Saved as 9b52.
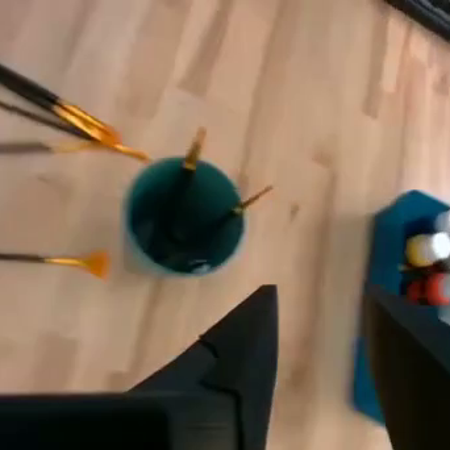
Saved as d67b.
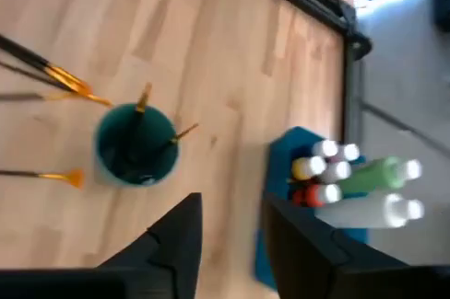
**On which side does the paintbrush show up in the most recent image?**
Left.

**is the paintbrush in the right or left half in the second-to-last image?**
Left.

